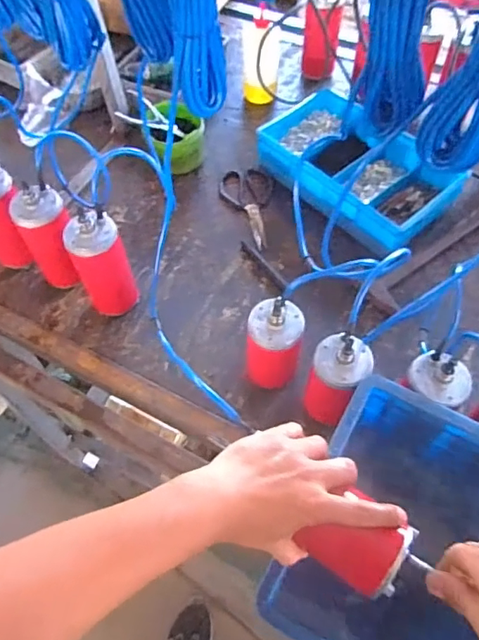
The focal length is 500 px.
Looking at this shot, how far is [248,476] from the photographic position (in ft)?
1.418

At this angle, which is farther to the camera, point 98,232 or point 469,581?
point 98,232

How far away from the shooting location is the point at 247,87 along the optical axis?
3.527 feet

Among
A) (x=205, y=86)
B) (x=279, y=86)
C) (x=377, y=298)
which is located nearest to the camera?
(x=205, y=86)

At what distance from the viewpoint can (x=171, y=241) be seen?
2.981 ft

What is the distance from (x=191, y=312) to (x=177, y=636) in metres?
0.863

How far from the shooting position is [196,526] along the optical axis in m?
0.402

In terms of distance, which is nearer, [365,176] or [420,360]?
[420,360]

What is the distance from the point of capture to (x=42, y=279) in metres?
0.860

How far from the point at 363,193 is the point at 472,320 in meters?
0.292

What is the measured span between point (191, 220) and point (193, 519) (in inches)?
25.23

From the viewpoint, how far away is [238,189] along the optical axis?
0.961 meters

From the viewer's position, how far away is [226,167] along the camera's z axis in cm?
98.1

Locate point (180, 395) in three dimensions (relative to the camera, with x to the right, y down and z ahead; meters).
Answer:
(-0.091, 0.116, 0.768)

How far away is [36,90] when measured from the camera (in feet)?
3.402

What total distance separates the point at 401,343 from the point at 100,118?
77.9cm

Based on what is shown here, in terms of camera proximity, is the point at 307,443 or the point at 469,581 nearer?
the point at 469,581

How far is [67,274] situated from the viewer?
85.0cm

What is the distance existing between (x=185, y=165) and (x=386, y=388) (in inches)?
23.88

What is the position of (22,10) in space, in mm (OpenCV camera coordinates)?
(-278, -396, 647)

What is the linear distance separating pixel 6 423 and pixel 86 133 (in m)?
0.937

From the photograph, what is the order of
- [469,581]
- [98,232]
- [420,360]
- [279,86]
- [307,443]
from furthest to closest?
[279,86] > [98,232] > [420,360] > [307,443] > [469,581]

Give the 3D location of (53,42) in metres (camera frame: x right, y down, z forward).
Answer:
(-0.241, -0.357, 0.651)
